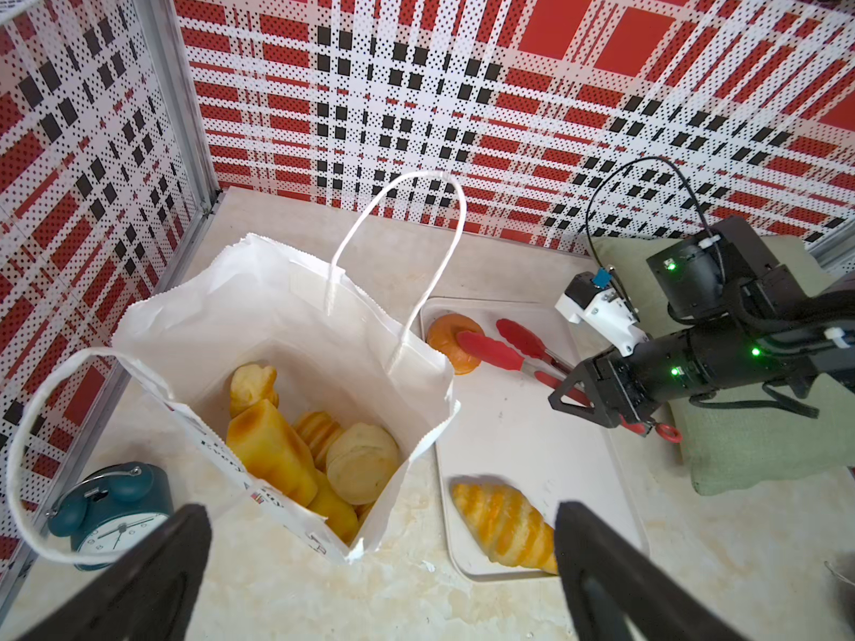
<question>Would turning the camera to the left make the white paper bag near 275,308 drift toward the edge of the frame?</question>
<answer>No</answer>
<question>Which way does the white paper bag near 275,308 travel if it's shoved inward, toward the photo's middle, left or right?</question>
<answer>Right</answer>
